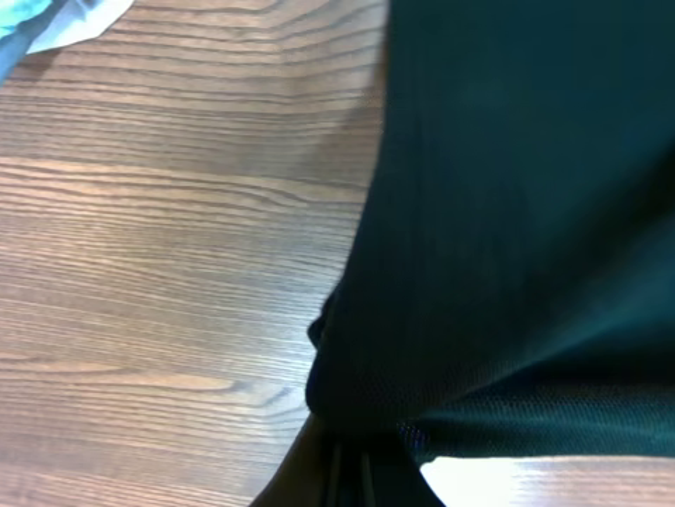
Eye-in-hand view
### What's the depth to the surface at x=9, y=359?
Approximately 0.380 m.

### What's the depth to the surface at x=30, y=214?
Approximately 0.330 m.

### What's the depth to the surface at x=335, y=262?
Approximately 0.315 m.

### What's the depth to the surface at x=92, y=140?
Approximately 0.305 m.

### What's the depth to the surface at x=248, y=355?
Approximately 0.350 m.

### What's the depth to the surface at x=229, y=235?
Approximately 0.317 m.

